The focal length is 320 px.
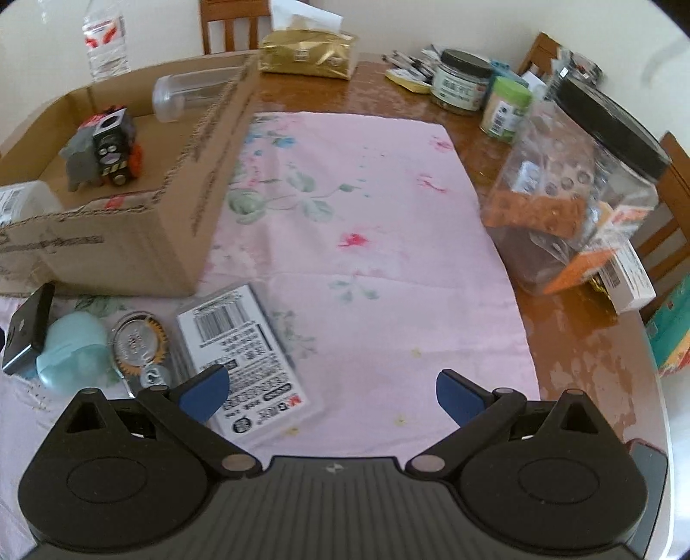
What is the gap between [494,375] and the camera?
17.1cm

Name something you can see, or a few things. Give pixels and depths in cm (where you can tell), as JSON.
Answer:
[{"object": "round clear tape holder", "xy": [138, 345]}, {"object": "labelled case", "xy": [246, 362], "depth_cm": 16.4}, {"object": "pink cloth", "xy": [367, 207], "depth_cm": 23.3}, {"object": "mint egg", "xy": [71, 353], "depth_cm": 13.3}]

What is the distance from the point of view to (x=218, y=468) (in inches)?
2.10

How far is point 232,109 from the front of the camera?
207 millimetres

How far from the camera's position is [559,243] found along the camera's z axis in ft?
0.58

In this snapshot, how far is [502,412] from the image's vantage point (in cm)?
7.3

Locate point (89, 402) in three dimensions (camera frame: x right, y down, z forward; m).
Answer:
(-0.069, 0.030, 0.067)

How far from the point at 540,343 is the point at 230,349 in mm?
198

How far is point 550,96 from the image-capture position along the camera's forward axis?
0.23 m

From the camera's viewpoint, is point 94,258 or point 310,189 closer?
point 94,258

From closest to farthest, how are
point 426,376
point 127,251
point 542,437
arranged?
point 542,437, point 127,251, point 426,376

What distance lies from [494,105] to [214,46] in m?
1.05

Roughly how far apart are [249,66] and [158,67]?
114 millimetres

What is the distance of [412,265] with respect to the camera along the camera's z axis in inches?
8.19

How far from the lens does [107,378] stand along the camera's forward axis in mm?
151

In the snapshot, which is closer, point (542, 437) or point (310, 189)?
point (542, 437)

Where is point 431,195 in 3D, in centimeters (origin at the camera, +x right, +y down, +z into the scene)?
(8.0, -8.2, 24.7)

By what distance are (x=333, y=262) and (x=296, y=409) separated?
0.309 ft
